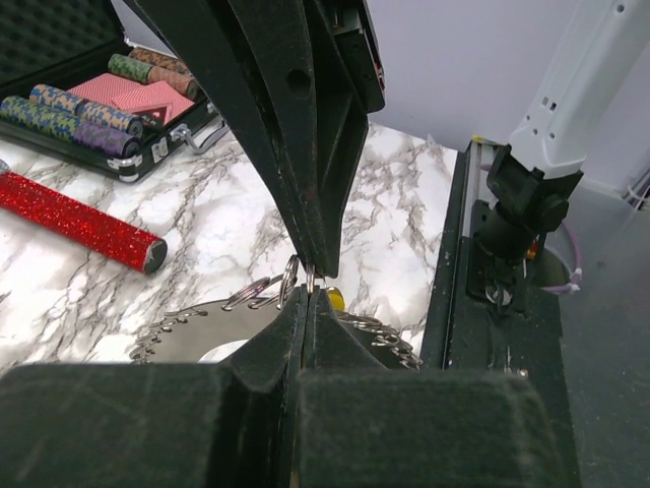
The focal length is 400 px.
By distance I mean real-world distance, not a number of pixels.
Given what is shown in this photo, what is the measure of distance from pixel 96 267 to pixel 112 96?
1.037ft

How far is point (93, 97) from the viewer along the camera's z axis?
56.8 cm

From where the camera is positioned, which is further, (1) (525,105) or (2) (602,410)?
(1) (525,105)

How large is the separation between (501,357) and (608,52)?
0.292m

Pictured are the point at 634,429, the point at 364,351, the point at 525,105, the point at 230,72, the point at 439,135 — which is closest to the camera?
the point at 364,351

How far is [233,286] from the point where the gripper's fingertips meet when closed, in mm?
280

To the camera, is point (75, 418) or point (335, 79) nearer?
point (75, 418)

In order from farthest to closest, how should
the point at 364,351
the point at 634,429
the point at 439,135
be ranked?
the point at 439,135 > the point at 634,429 > the point at 364,351

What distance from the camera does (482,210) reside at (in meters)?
0.579

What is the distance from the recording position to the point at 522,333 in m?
0.438

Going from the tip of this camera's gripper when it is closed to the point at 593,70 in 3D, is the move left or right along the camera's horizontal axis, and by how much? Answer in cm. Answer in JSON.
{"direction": "right", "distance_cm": 23.1}

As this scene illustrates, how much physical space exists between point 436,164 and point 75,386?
0.683 metres

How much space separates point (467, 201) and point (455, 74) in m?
0.244

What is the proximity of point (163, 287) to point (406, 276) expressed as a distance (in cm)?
26.9

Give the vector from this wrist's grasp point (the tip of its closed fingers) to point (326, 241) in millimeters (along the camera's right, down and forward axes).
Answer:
(6, -22, 13)

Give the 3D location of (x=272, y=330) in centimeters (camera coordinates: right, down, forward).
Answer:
(-1.4, 2.1, 10.1)

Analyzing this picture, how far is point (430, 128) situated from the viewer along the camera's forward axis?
76.1 cm

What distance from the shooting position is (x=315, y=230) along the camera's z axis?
0.160 metres

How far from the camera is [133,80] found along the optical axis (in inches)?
24.49

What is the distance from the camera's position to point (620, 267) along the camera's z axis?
554 millimetres

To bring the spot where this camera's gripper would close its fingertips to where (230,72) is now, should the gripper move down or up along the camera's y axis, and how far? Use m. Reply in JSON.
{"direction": "up", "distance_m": 0.077}

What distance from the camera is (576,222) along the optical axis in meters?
0.616

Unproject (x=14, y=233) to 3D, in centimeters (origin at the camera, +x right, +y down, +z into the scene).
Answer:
(-32.4, -1.6, 40.7)

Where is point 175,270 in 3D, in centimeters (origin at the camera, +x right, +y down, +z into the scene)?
(-15.9, 2.3, 41.2)

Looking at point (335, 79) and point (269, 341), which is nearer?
point (269, 341)

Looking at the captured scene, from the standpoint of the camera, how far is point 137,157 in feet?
1.556

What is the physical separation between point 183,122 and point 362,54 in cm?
45.4
